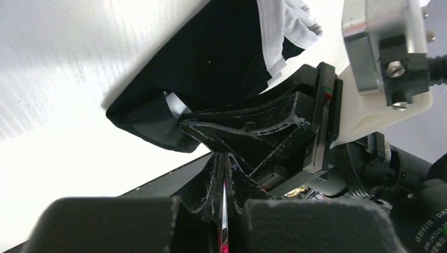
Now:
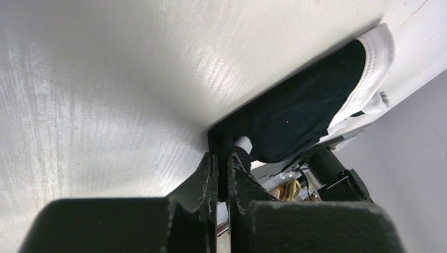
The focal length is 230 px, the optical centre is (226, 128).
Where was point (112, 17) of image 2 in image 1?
out of view
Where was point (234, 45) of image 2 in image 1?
[23, 52]
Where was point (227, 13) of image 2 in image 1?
out of view
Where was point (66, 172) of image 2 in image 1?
out of view
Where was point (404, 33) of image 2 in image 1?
out of view
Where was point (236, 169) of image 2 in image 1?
on the gripper
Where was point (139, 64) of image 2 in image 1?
out of view
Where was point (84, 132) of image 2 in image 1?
out of view
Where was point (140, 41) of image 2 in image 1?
out of view
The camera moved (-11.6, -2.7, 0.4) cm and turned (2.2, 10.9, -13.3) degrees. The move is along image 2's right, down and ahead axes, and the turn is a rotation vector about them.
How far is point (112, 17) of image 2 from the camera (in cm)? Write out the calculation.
In image 1: out of view, so can't triangulate
Depth ≈ 5.8 cm
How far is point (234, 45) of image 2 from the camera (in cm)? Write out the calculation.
In image 1: (23, 52)
Lens distortion: small
Corrected for the turn = (23, 52) rotated by (-2.2, -10.9, 13.3) degrees = (-37, -12)
Shift in x = -37 − 234 = -271 px
Pixels from centre = -37 − 226 = -263 px
Depth = (focal length × move right − pixels from centre × move ahead) / shift = (230 × (-11.6) − (-263) × 0.4) / (-271) = (-2668 − (-105.2)) / (-271) = -2562.8 / (-271) = 9.5 cm
